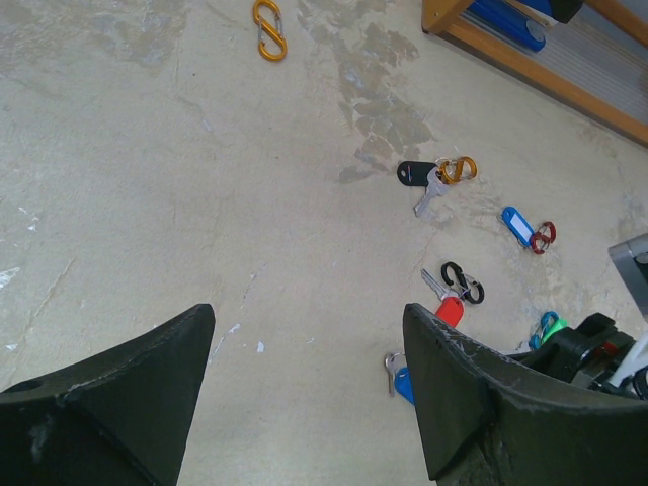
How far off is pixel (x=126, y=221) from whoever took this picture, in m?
0.240 m
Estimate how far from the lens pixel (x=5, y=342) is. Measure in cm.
20.4 cm
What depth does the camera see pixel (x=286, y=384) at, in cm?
26.8 cm
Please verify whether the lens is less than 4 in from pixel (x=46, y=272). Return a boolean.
False
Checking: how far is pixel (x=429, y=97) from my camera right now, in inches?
14.9 in
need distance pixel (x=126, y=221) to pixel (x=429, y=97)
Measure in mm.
290 mm
